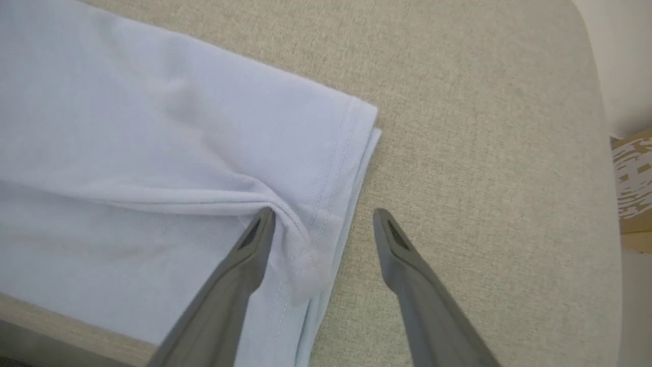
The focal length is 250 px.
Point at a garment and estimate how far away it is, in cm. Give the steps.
Location: (166, 136)
Edge pixels: (108, 329), (198, 41)
Span in pixels = sqrt((198 - 108)^2 + (329 - 41)^2) = 302 px
True span: about 17.1 cm
Distance from the camera = focal length * true span / span in pixels = 250 * 17.1 / 302 = 14.2 cm
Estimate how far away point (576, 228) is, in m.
0.187
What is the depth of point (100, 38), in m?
0.142
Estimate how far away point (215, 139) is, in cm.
14.4
